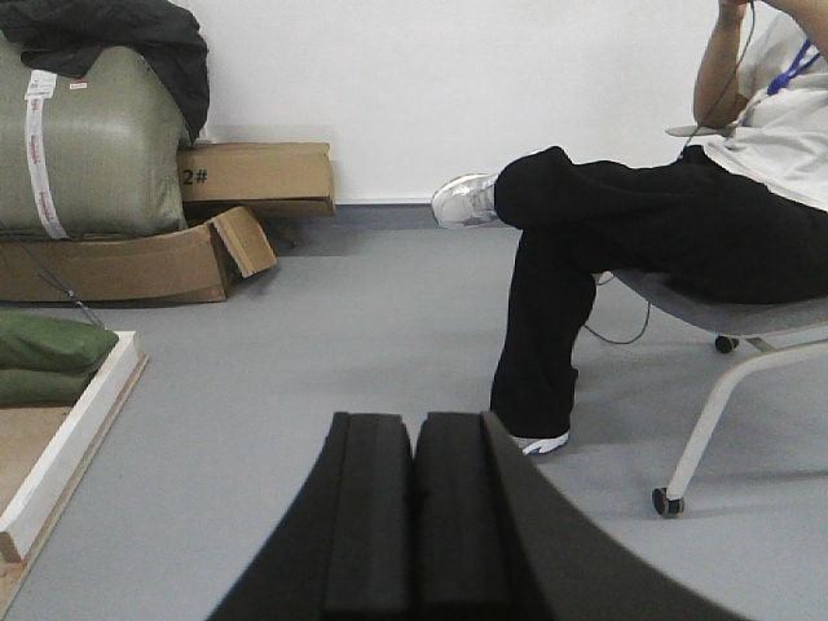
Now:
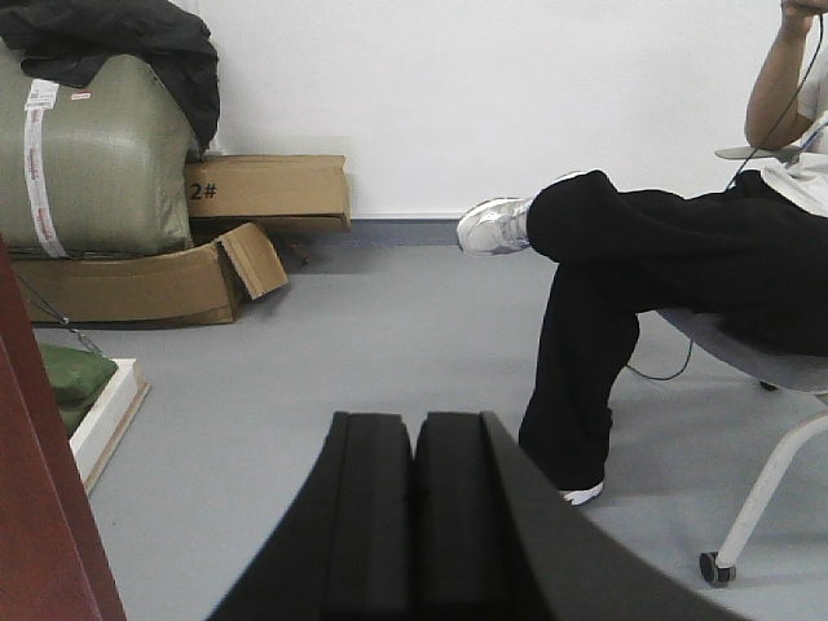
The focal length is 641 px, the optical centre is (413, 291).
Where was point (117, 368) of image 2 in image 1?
[118, 339]
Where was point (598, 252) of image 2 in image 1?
[555, 216]
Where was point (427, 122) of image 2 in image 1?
[407, 110]
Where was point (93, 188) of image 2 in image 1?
[92, 172]
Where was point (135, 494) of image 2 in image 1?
[139, 451]
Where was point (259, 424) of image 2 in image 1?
[253, 390]
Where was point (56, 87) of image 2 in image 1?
[54, 77]
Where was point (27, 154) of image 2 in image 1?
[29, 141]
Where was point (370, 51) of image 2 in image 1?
[352, 42]
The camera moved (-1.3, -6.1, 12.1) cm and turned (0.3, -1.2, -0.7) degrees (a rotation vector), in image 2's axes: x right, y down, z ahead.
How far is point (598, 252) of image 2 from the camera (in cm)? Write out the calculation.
Match in image 1: (555, 216)
Lens distortion: small
Without the rotation = (555, 216) rotated by (-0.3, 1.2, 0.7) degrees = (570, 221)
Disparity in y = 221 - 252 = -31 px
Pixels from centre = 221 - 291 = -70 px
Depth = (focal length * move down - pixels from centre * move ahead) / disparity = (641 * (-6.1) - (-70) * 12.1) / (-31) = (-3910.1 - (-847)) / (-31) = -3063.1 / (-31) = 98.8 cm
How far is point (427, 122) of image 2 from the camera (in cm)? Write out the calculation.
Match in image 1: (407, 110)
Lens distortion: small
Without the rotation = (407, 110) rotated by (-0.3, 1.2, 0.7) degrees = (423, 114)
Disparity in y = 114 - 122 = -8 px, too small to triangulate
Depth by eye ≈ 218.8 cm
